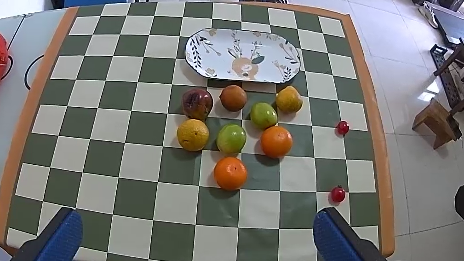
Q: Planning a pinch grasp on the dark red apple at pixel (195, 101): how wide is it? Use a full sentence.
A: The real-world width of the dark red apple at pixel (195, 101) is close to 6.3 cm.
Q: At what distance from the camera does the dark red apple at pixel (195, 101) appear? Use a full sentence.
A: Judging by eye, the dark red apple at pixel (195, 101) is 55.3 cm from the camera.
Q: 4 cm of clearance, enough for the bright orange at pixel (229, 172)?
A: nope
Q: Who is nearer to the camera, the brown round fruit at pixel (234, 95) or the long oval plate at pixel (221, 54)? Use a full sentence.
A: Between the brown round fruit at pixel (234, 95) and the long oval plate at pixel (221, 54), the one more in the foreground is the brown round fruit.
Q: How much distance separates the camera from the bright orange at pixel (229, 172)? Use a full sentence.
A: The bright orange at pixel (229, 172) appears at a camera distance of 50.4 cm.
